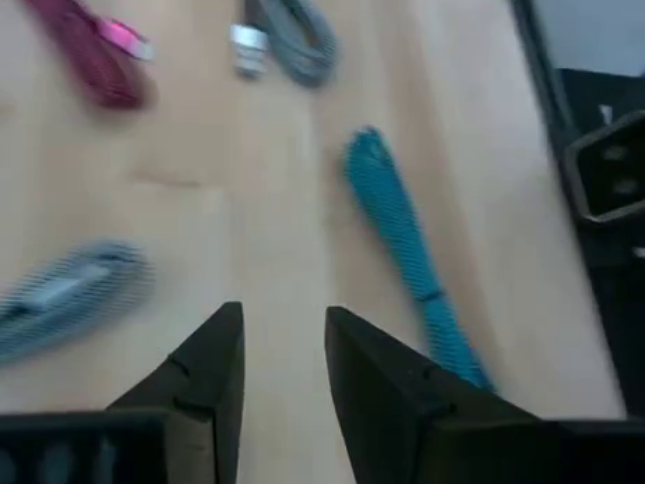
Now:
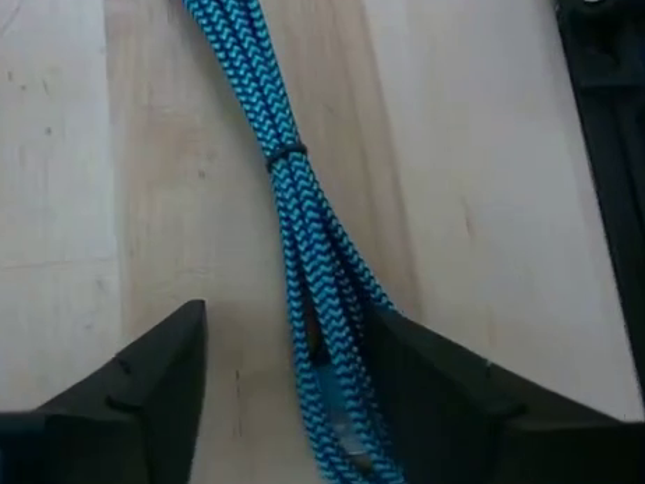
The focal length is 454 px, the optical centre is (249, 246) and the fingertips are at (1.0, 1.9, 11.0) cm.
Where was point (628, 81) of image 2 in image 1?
[617, 263]
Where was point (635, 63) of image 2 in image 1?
[620, 254]
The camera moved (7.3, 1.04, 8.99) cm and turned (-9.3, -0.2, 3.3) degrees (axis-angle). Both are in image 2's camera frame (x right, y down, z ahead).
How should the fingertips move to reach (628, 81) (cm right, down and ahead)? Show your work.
Match in image 1: (617, 263)
Lens distortion: small
Corrected for the turn = (617, 263) rotated by (9.3, 0.2, -3.3) degrees = (622, 167)
Disparity in y = 167 - 81 = 86 px
Pixels from centre = 167 - 246 = -79 px
Depth = (focal length × move down - pixels from centre × move ahead) / disparity = (454 × 1.04 - (-79) × 8.99) / 86 = (472.16 - (-710.21)) / 86 = 1182.37 / 86 = 13.7 cm
Right of the camera ≈ 11.6 cm
Down from the camera ≈ -5.0 cm
Offset = (right, down, depth) - fingertips = (11.6, -5.0, 13.7) - (1.0, 1.9, 11.0) = (10.6, -6.9, 2.7) cm
Between the fingers? no
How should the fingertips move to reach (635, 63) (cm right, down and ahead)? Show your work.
Match in image 1: (620, 254)
Lens distortion: small
Corrected for the turn = (620, 254) rotated by (9.3, 0.2, -3.3) degrees = (626, 158)
Disparity in y = 158 - 63 = 95 px
Pixels from centre = 158 - 246 = -88 px
Depth = (focal length × move down - pixels from centre × move ahead) / disparity = (454 × 1.04 - (-88) × 8.99) / 95 = (472.16 - (-791.12)) / 95 = 1263.28 / 95 = 13.3 cm
Right of the camera ≈ 11.5 cm
Down from the camera ≈ -5.4 cm
Offset = (right, down, depth) - fingertips = (11.5, -5.4, 13.3) - (1.0, 1.9, 11.0) = (10.5, -7.3, 2.3) cm
Between the fingers? no
